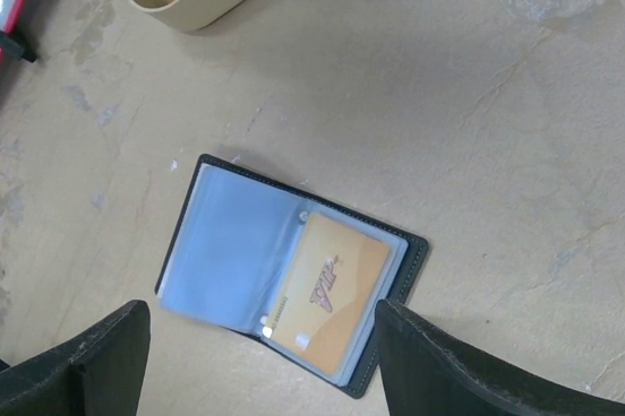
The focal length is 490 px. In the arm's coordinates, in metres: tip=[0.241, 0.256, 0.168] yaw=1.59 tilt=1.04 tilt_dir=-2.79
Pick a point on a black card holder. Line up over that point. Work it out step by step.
Black card holder: at (405, 278)
Where the gripper would land: (397, 299)
Offset right in the picture ≈ 0.006 m
Offset up in the picture ≈ 0.011 m
Picture right, in the arm's axes = (cos(yaw), sin(yaw)) = (cos(1.59), sin(1.59)) = (-0.019, 1.000)
Picture up, in the arm's axes = (-sin(yaw), cos(yaw)) = (-1.000, -0.019)
Move = offset right * picture right + offset up * picture up = 0.006 * (-0.019, 1.000) + 0.011 * (-1.000, -0.019) = (-0.011, 0.006) m
Target = tip + move = (0.241, 0.256) + (-0.011, 0.006) = (0.230, 0.262) m
Length of the move = sqrt((-0.011)^2 + 0.006^2) = 0.013 m
Lined up already (within 0.02 m)? 0.013 < 0.02, so yes
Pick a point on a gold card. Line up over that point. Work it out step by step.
Gold card: at (335, 268)
Where the gripper would land: (397, 299)
Offset right in the picture ≈ -0.033 m
Offset up in the picture ≈ 0.018 m
Picture right, in the arm's axes = (cos(yaw), sin(yaw)) = (cos(1.59), sin(1.59)) = (-0.019, 1.000)
Picture up, in the arm's axes = (-sin(yaw), cos(yaw)) = (-1.000, -0.019)
Move = offset right * picture right + offset up * picture up = -0.033 * (-0.019, 1.000) + 0.018 * (-1.000, -0.019) = (-0.017, -0.033) m
Target = tip + move = (0.241, 0.256) + (-0.017, -0.033) = (0.224, 0.223) m
Length of the move = sqrt((-0.017)^2 + (-0.033)^2) = 0.037 m
Lined up already (within 0.02 m)? 0.037 >= 0.02, so no
